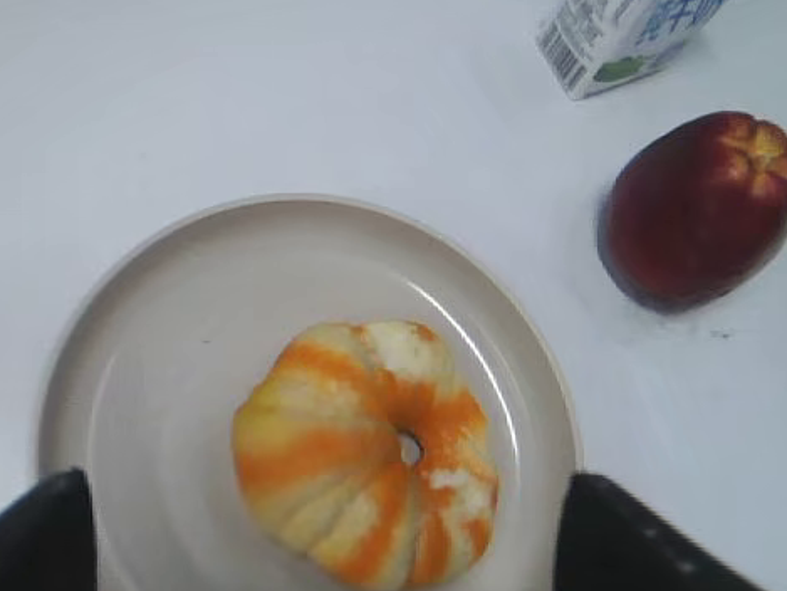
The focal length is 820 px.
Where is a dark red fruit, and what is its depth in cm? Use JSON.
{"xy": [702, 209], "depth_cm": 35.0}
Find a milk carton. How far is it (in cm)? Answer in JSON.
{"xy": [646, 2], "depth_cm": 38.2}
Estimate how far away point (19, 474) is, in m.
0.354
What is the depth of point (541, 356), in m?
0.358
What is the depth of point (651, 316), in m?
0.415
